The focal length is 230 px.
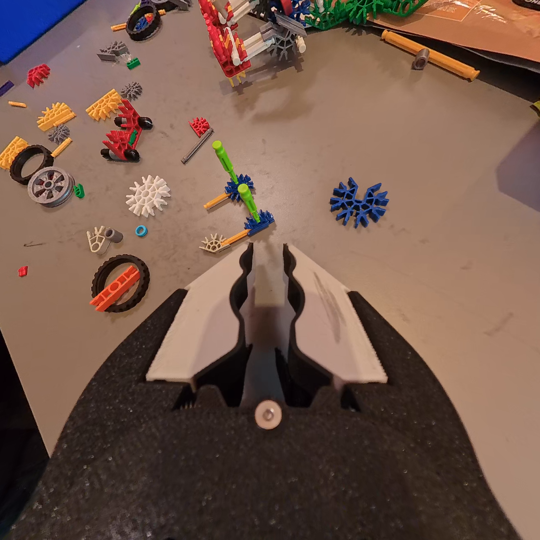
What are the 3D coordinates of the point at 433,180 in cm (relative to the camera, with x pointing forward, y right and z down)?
(15.7, 11.3, -6.2)

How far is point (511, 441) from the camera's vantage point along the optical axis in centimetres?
11.2

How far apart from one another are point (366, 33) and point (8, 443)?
19.87 inches

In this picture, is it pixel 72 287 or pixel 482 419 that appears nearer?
pixel 482 419

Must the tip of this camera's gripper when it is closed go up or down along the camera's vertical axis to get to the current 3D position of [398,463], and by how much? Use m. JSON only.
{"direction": "down", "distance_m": 0.053}

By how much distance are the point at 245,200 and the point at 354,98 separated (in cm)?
14.3

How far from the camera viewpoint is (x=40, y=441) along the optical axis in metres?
0.237

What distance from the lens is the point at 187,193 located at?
0.192m

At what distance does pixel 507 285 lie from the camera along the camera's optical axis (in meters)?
0.131

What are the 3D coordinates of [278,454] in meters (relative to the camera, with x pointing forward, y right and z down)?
(0.045, 0.002, 0.037)

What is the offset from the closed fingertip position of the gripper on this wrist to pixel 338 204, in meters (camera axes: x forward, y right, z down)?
(0.005, 0.047, -0.030)

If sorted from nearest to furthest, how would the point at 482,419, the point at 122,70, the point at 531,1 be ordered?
1. the point at 482,419
2. the point at 531,1
3. the point at 122,70

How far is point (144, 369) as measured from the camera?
65 mm

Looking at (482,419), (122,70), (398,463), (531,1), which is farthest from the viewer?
(122,70)

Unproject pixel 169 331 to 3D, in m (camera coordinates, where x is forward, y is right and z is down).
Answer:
(0.076, -0.034, 0.021)

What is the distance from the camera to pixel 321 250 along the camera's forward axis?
0.157m

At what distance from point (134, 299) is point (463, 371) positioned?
0.212 meters

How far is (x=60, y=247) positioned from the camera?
19.9 cm

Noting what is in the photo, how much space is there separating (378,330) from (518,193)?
15.5 centimetres

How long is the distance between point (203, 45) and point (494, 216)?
31.2 centimetres

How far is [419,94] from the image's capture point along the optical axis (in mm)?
177

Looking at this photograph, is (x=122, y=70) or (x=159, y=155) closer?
(x=159, y=155)

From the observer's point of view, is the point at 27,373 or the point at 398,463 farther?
the point at 27,373

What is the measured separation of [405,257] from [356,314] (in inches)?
3.40

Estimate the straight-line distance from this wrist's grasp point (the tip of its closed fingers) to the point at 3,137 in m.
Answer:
0.351

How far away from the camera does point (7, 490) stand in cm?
21.7

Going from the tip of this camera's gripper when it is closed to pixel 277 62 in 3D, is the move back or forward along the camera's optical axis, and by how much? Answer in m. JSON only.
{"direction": "forward", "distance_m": 0.063}
